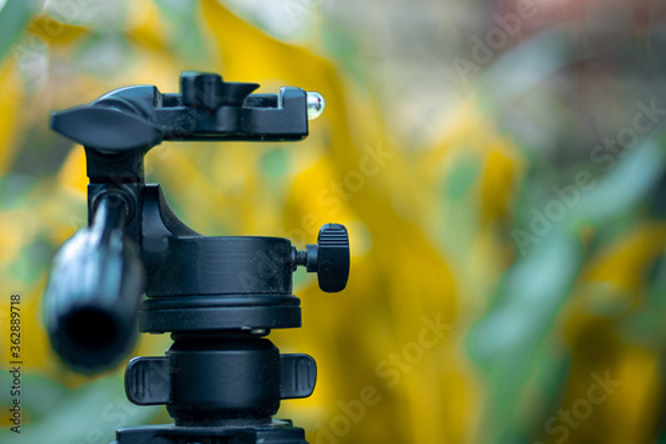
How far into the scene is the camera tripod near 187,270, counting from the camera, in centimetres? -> It's roughly 45.3cm from the lens.
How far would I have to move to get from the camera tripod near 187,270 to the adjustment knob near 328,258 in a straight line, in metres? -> It's about 0.053m.
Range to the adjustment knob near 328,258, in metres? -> The adjustment knob near 328,258 sits about 0.469m away.
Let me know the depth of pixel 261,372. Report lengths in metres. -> Looks like 0.466m.
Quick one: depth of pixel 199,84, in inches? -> I'd estimate 17.6in.
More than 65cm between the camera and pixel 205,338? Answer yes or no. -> No
